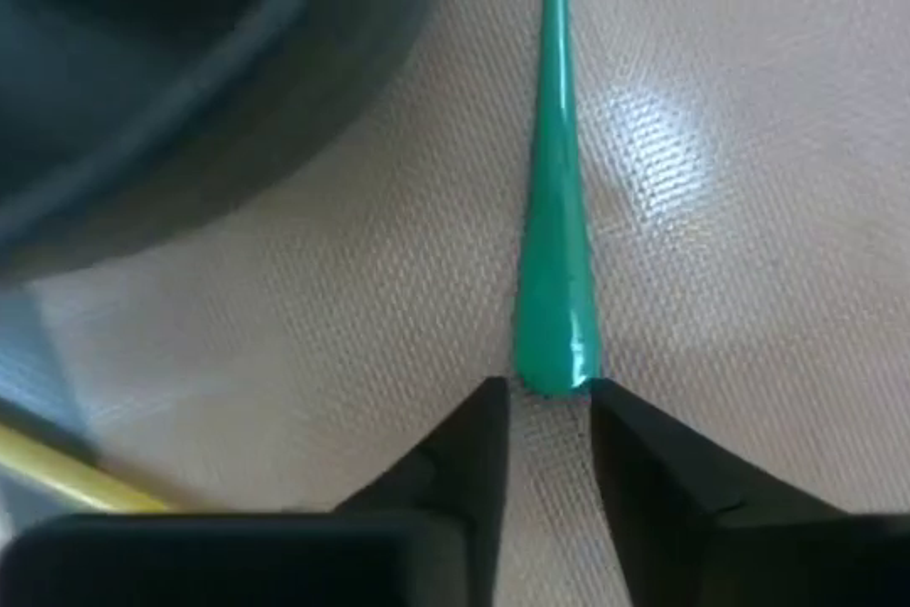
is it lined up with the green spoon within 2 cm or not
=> Yes.
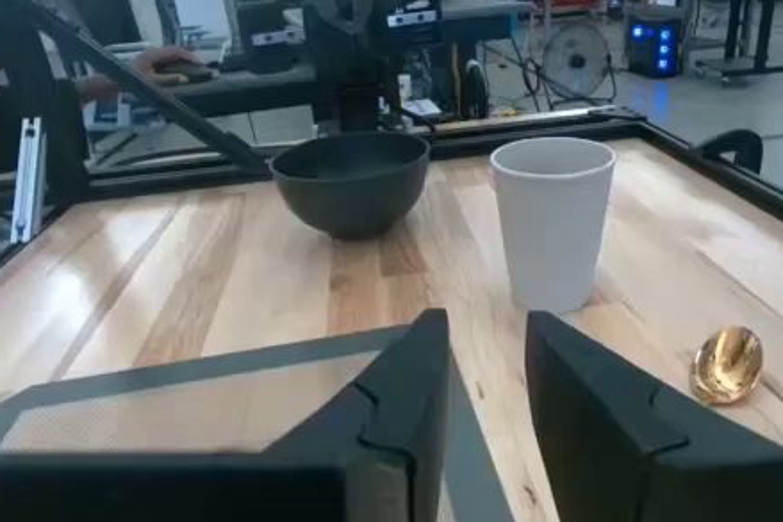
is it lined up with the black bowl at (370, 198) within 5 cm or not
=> No.
